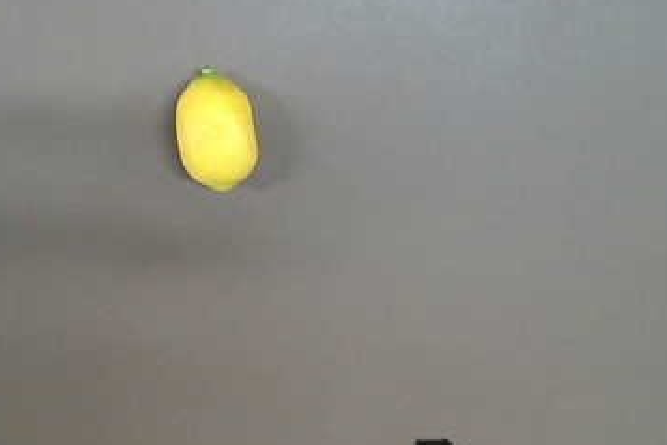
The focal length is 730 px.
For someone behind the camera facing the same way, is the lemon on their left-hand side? yes
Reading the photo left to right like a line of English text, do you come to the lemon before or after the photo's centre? before
